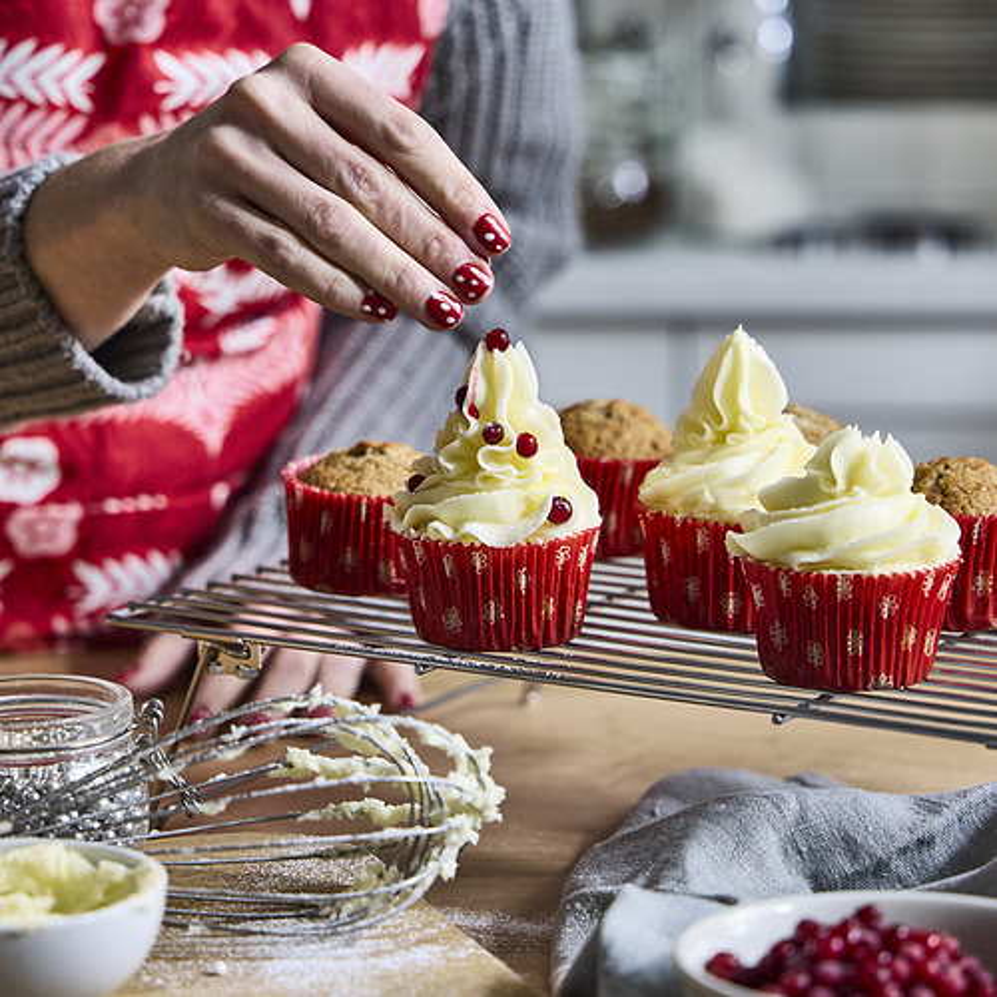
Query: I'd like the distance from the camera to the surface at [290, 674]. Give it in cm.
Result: 86.7
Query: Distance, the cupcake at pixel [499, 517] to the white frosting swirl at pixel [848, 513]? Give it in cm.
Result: 12.0
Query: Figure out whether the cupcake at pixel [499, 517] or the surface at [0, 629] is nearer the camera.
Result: cupcake at pixel [499, 517]
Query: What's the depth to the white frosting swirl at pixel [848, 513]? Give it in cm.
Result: 75.8
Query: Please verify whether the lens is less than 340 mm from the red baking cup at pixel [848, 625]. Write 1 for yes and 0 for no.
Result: 0
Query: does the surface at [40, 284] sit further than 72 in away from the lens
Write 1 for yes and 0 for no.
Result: 0
